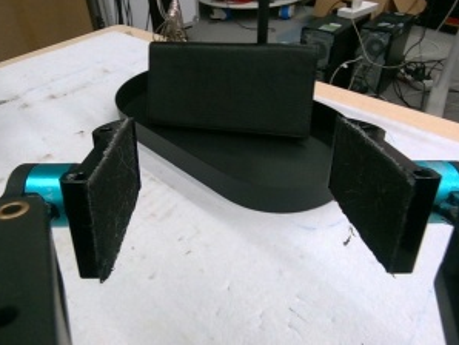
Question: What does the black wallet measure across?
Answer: 9.2 cm

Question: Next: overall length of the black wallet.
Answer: 18.4 cm

